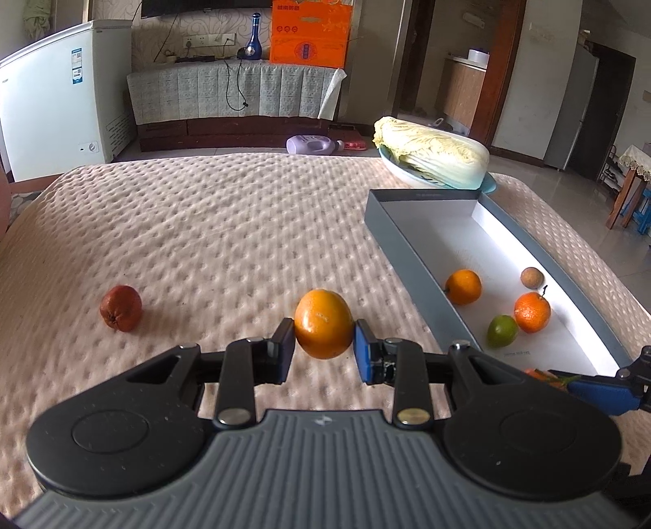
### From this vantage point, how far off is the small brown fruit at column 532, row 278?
0.271 meters.

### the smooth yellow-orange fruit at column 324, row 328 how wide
0.028 meters.

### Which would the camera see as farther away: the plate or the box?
The plate.

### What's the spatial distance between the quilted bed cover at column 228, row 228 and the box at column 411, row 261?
0.185 meters.

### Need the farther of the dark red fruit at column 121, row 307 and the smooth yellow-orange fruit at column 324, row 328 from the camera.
The dark red fruit.

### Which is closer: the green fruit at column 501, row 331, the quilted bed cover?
The green fruit.

